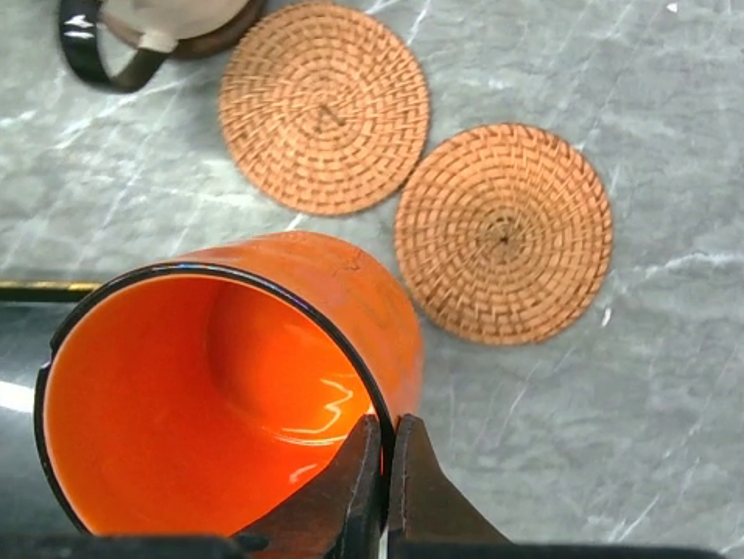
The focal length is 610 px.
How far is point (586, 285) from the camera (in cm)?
30.2
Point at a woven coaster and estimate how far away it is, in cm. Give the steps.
Location: (503, 223)
Opposite edges: (503, 125), (503, 343)
Apparent size = 343 − 125 = 218 px
Actual size ≈ 10.5 cm
Distance = focal length × actual size ÷ apparent size = 610 × 10.5 ÷ 218 = 29.4 cm
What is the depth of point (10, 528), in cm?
30.5
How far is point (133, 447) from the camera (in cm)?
17.0
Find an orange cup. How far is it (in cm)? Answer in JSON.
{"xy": [212, 376], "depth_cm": 20.2}
